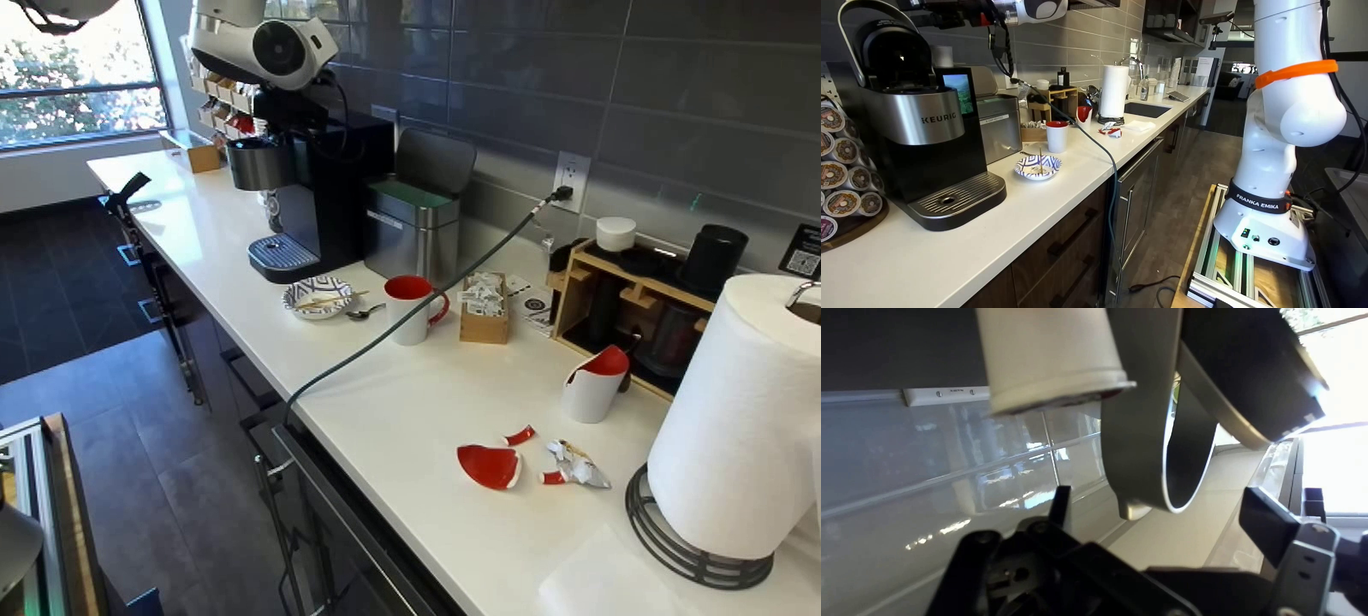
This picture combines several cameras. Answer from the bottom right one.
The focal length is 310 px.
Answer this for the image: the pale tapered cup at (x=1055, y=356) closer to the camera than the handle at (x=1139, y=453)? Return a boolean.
True
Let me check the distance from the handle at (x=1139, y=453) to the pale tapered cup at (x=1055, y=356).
Roughly 72 millimetres in a straight line.
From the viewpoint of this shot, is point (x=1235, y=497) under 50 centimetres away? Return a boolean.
False
